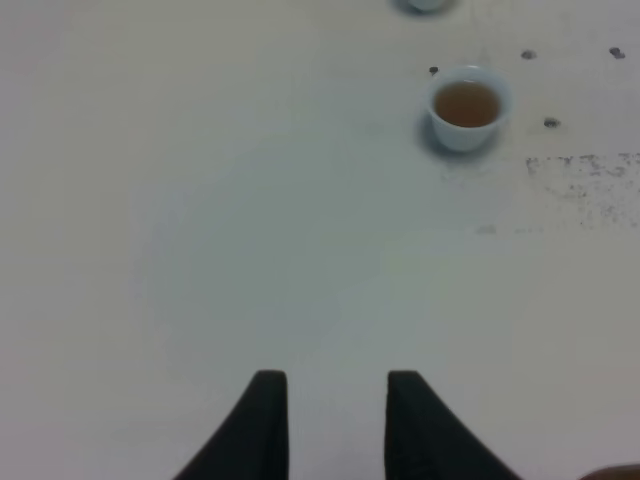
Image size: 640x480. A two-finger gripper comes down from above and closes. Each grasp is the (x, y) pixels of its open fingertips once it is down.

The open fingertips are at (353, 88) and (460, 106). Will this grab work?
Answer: No

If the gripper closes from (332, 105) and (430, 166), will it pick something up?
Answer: No

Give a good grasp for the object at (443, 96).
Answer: [[406, 116], [521, 135]]

